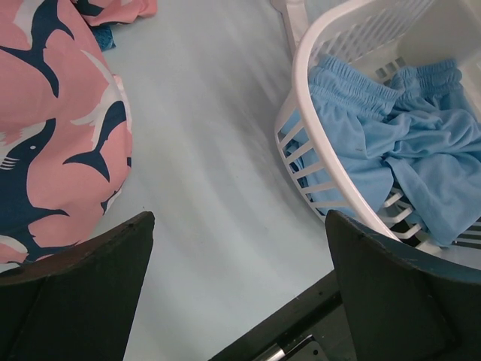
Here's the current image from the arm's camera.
(1) If the image were rotated by four quarter turns, would the basket at (379, 37) sit on the right or left?
Solution: Right
(2) Suppose the lens faces north horizontally: is the basket at (379, 37) more to the east or west of the image centre?
Solution: East
